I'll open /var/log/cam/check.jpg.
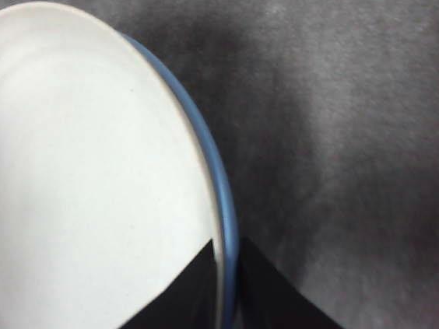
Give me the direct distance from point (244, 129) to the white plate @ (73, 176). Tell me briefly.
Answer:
Looks like 8.6 cm.
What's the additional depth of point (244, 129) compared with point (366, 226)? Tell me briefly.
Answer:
Point (244, 129) sits 3.1 cm further back.
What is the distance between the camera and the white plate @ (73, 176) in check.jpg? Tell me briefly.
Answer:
It's 17.2 cm away.
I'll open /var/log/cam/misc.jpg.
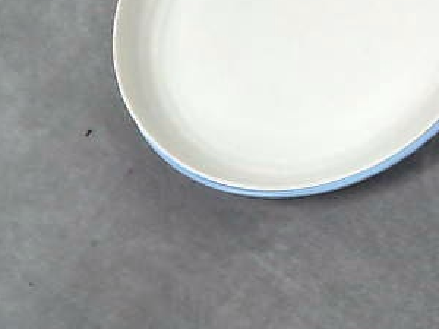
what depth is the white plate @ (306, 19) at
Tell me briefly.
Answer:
It's 38.5 cm away.
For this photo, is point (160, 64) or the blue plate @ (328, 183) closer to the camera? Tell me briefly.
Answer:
The blue plate @ (328, 183) sits closer.
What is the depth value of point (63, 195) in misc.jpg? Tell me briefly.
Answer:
39.4 cm or so.
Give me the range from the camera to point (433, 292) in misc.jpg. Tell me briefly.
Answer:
It's 30.6 cm away.
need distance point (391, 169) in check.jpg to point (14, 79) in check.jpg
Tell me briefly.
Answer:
About 18.6 cm apart.
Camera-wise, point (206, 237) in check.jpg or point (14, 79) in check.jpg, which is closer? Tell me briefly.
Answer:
Point (206, 237) in check.jpg is in front.
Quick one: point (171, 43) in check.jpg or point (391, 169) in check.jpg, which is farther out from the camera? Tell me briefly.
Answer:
That's point (171, 43) in check.jpg.
